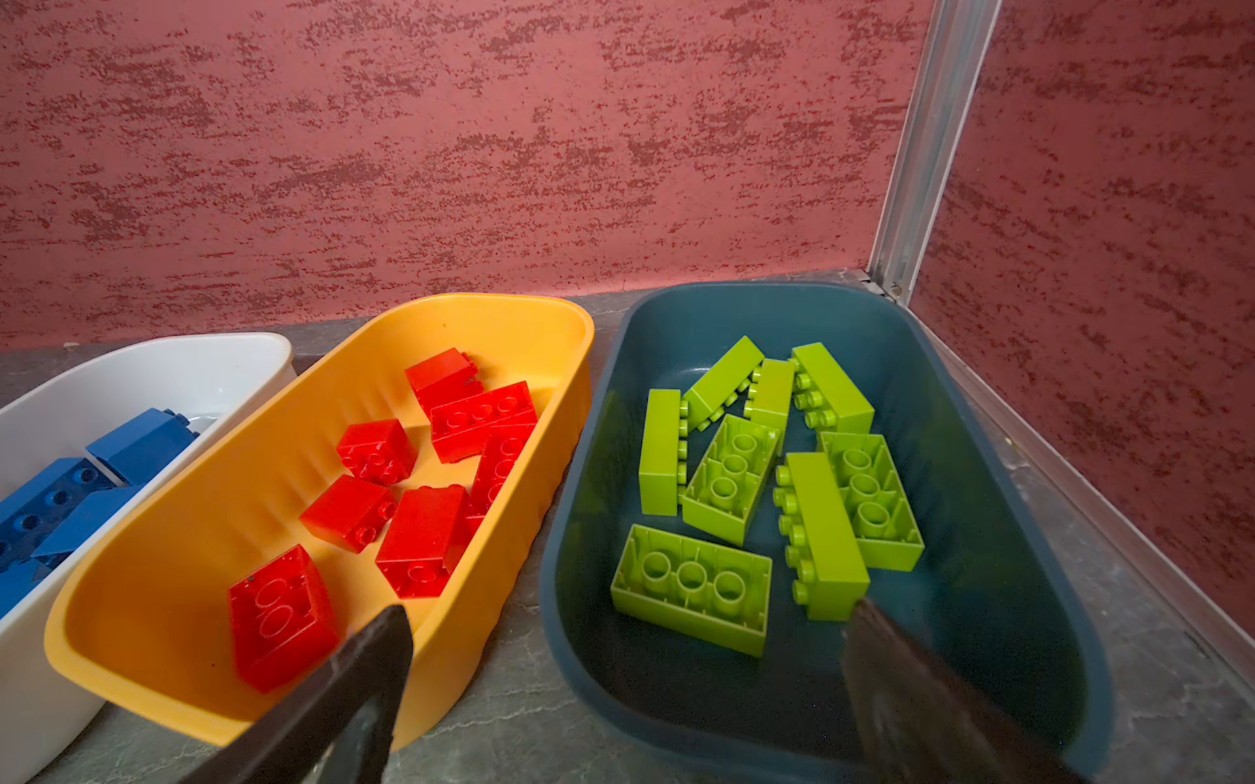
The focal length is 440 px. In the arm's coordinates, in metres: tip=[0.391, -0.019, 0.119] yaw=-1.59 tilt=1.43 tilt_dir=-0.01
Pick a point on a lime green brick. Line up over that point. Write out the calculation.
Lime green brick: pixel (695, 586)
Going straight down, the gripper lands at: (632, 715)
Gap right in the picture ≈ 0.026 m
Gap up in the picture ≈ 0.062 m
Picture right, in the arm's axes = (cos(yaw), sin(yaw)) = (cos(-1.59), sin(-1.59)) = (-0.019, -1.000)
Picture up, in the arm's axes = (-sin(yaw), cos(yaw)) = (1.000, -0.019)
Move = gap right · picture right + gap up · picture up = 0.026 · (-0.019, -1.000) + 0.062 · (1.000, -0.019) = (0.062, -0.027) m
Goal = tip + move = (0.391, -0.019) + (0.062, -0.027) = (0.453, -0.046) m
Length of the move = √(0.062² + (-0.027)²) = 0.068 m
Already lined up (within 0.02 m)? 0.068 ≥ 0.02, so no
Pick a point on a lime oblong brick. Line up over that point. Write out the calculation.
Lime oblong brick: pixel (834, 406)
Going straight down, the gripper lands at: (632, 715)
Gap right in the picture ≈ 0.115 m
Gap up in the picture ≈ 0.142 m
Picture right, in the arm's axes = (cos(yaw), sin(yaw)) = (cos(-1.59), sin(-1.59)) = (-0.019, -1.000)
Picture up, in the arm's axes = (-sin(yaw), cos(yaw)) = (1.000, -0.019)
Move = gap right · picture right + gap up · picture up = 0.115 · (-0.019, -1.000) + 0.142 · (1.000, -0.019) = (0.140, -0.118) m
Goal = tip + move = (0.391, -0.019) + (0.140, -0.118) = (0.531, -0.137) m
Length of the move = √(0.140² + (-0.118)²) = 0.183 m
Already lined up (within 0.02 m)? 0.183 ≥ 0.02, so no
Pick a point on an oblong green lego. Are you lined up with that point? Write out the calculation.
Oblong green lego: pixel (716, 390)
Going straight down, the gripper lands at: (632, 715)
Gap right in the picture ≈ 0.056 m
Gap up in the picture ≈ 0.167 m
Picture right, in the arm's axes = (cos(yaw), sin(yaw)) = (cos(-1.59), sin(-1.59)) = (-0.019, -1.000)
Picture up, in the arm's axes = (-sin(yaw), cos(yaw)) = (1.000, -0.019)
Move = gap right · picture right + gap up · picture up = 0.056 · (-0.019, -1.000) + 0.167 · (1.000, -0.019) = (0.166, -0.059) m
Goal = tip + move = (0.391, -0.019) + (0.166, -0.059) = (0.557, -0.078) m
Length of the move = √(0.166² + (-0.059)²) = 0.176 m
Lined up (within 0.02 m)? 0.176 ≥ 0.02, so no
